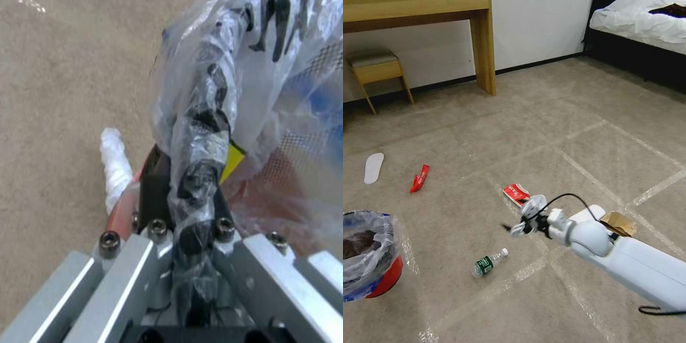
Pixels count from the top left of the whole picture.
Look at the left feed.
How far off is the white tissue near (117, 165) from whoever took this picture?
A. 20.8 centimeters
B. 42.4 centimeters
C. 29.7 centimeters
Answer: B
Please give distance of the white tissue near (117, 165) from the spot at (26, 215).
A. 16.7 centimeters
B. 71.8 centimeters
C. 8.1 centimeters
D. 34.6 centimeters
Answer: A
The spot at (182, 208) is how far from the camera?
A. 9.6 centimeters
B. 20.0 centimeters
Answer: A
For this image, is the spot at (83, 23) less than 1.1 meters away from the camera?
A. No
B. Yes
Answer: B
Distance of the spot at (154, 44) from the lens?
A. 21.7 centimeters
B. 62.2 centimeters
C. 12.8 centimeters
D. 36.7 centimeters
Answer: B
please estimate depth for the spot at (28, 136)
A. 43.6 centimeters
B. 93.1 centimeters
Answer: A
